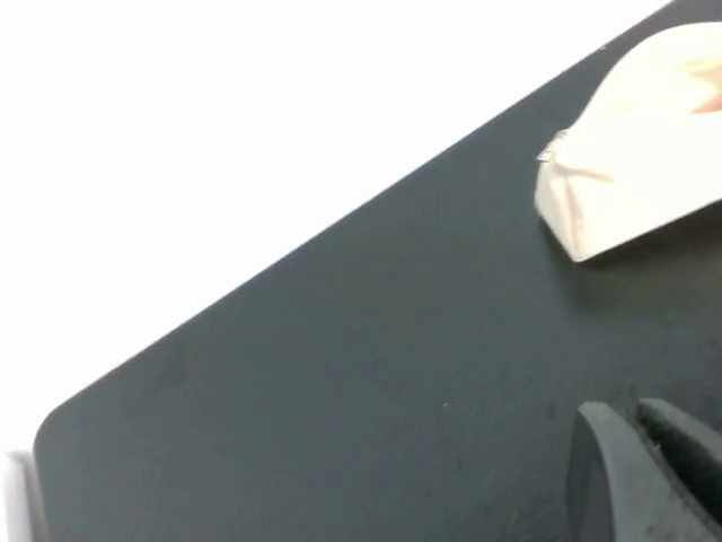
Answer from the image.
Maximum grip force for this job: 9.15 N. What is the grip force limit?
9.15 N

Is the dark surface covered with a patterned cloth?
No, it's plain.

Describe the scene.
A dark grey flat surface with a rounded corner runs diagonally across the view, against a very bright white background. A pale, cream-white object with folded-looking edges sits at the upper right, partly cut off by the frame. Dark gripper fingers show at the lower right.

Between the spot at <297, 492> and the spot at <637, 169>, what's the distance?
31.1 centimeters.

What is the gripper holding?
Nothing that can be seen.

